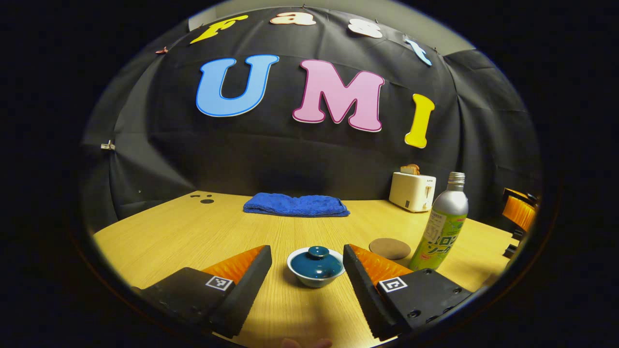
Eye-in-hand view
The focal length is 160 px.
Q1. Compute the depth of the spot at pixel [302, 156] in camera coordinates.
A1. 0.607 meters

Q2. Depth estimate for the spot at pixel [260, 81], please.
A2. 0.472 meters

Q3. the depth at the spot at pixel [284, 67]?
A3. 0.474 meters

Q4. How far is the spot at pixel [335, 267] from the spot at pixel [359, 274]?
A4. 0.079 meters

